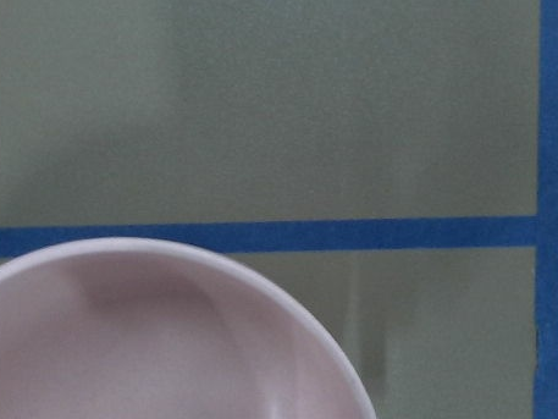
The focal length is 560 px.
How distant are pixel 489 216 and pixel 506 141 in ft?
0.082

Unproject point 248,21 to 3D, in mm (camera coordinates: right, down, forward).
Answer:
(-10, -60, 177)

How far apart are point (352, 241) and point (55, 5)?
4.77 inches

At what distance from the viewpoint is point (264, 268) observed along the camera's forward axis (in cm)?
18.6

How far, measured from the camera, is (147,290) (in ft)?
0.586

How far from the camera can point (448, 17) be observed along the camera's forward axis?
0.576ft

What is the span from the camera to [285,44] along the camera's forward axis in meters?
0.178

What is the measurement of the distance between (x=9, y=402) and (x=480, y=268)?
0.502 feet

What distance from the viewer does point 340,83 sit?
0.179m

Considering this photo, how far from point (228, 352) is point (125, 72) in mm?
96

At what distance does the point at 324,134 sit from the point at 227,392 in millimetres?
89

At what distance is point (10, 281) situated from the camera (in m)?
0.158

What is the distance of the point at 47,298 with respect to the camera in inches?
6.66

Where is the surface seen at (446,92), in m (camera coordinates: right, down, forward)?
(0.054, -0.038, 0.178)

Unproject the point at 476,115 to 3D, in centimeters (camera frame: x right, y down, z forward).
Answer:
(6.4, -3.0, 17.9)

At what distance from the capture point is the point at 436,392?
0.621 feet

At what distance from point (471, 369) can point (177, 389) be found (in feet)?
0.320

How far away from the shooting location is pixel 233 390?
0.186 m
